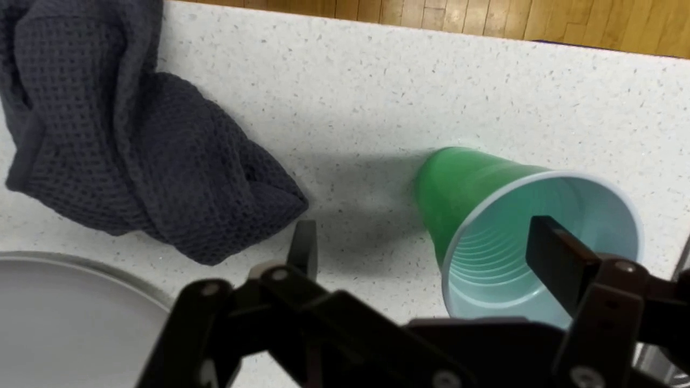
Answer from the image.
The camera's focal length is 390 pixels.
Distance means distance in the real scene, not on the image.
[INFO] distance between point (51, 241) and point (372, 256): 0.226 metres
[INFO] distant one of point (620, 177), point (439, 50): point (620, 177)
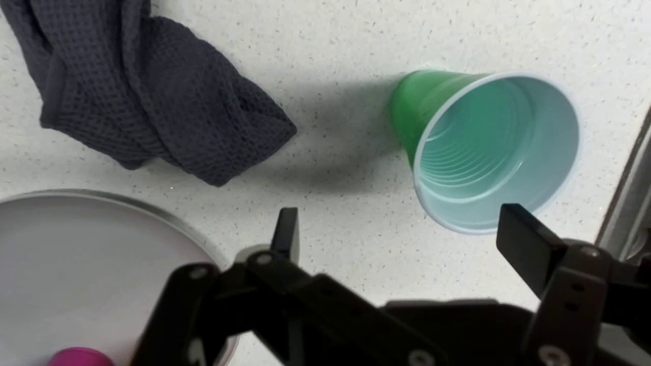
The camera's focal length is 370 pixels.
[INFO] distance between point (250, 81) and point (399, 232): 0.193 metres
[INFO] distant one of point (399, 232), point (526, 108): point (399, 232)
